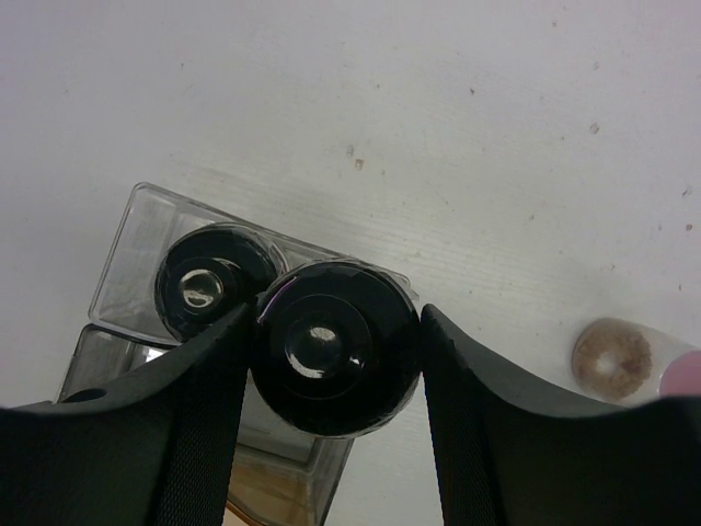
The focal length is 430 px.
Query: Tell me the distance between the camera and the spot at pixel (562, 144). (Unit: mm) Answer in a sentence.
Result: It's 317 mm away.
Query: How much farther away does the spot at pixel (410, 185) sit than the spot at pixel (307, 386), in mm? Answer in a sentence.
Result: My estimate is 175 mm.
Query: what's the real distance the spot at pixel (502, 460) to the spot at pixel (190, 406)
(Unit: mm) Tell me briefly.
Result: Around 61 mm, point to point.
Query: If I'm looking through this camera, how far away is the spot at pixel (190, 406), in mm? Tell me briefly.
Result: Estimated at 87 mm.
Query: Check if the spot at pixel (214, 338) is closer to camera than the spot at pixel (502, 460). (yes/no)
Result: No.
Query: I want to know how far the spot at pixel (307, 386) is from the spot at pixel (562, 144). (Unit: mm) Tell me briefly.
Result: Close to 281 mm.
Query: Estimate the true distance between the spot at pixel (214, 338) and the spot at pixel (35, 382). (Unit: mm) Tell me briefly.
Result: roughly 257 mm
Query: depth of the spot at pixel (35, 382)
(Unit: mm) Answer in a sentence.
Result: I'd estimate 285 mm.
